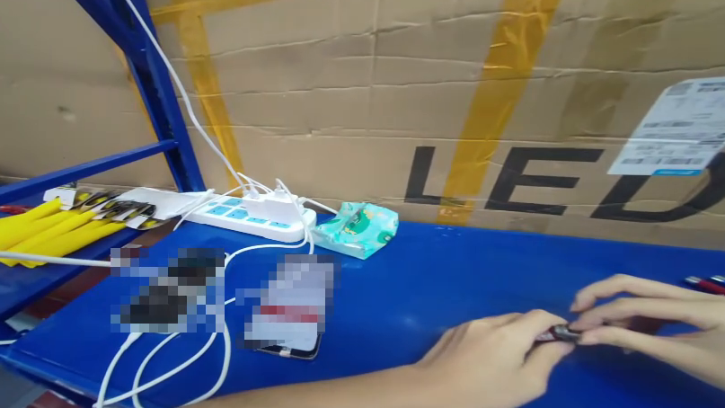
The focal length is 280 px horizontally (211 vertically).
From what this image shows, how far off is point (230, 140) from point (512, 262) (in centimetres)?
51.1

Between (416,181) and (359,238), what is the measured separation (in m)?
0.151

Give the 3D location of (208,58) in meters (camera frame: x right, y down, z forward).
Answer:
(-0.209, -0.268, 0.358)

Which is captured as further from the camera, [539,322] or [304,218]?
[304,218]

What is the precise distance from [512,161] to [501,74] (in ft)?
0.463

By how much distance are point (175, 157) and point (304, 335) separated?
0.431 metres

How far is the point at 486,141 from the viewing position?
1.395 feet

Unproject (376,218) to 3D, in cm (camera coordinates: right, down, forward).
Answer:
(1.7, 3.0, 45.9)

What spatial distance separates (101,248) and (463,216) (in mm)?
581

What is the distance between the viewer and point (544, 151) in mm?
428

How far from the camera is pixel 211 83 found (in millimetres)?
380

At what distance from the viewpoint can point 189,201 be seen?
0.447m

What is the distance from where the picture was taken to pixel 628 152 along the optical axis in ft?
1.375

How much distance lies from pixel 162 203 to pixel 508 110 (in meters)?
0.543

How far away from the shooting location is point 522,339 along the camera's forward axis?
0.777 feet

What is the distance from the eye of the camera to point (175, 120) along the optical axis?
0.402m

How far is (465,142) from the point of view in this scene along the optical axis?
0.429m

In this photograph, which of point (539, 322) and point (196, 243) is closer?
point (539, 322)

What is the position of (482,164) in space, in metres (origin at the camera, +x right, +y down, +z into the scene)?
(0.153, -0.071, 0.445)

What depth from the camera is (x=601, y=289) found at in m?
0.271
